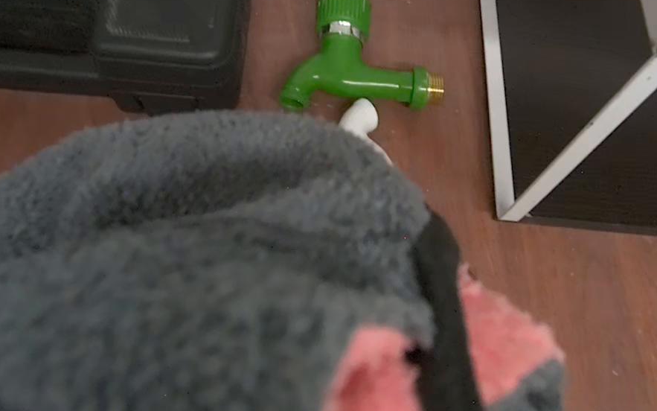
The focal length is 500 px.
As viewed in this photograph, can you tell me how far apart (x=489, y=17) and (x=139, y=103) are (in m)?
0.249

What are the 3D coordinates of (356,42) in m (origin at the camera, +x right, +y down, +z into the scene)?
(0.020, -0.100, 0.320)

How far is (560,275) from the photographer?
30.4 centimetres

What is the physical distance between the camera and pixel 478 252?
0.304m

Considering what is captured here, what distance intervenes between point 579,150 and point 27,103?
316 mm

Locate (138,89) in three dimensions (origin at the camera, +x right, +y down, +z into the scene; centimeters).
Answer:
(-10.6, -6.3, 29.6)

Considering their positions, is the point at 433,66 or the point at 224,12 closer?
the point at 224,12

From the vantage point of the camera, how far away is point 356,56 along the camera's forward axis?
0.318m

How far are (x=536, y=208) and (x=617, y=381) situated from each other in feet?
0.349

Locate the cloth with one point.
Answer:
(180,334)

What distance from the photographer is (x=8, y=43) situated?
321mm

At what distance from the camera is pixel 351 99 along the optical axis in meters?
0.331

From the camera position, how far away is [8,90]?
12.54 inches

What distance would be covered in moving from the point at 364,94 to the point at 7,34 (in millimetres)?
213

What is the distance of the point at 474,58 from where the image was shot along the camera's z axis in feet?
1.157

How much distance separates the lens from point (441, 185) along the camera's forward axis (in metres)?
0.317

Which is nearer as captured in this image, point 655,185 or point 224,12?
point 224,12
